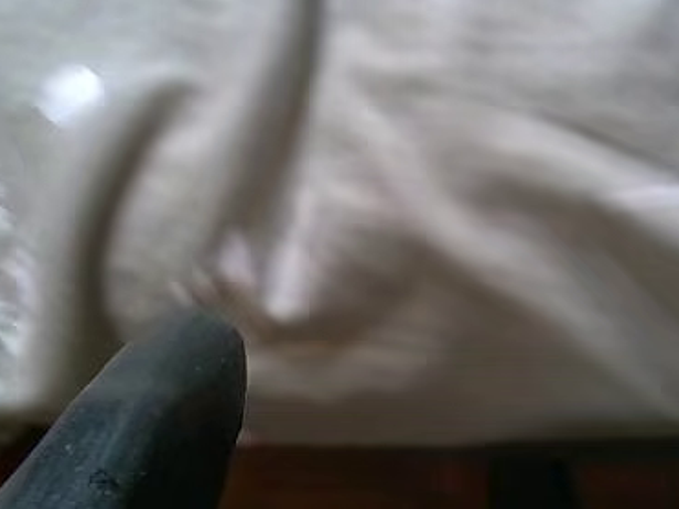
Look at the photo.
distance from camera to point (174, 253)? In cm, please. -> 24.8 cm
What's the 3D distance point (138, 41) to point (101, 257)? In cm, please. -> 7.2 cm
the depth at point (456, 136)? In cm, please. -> 23.5 cm
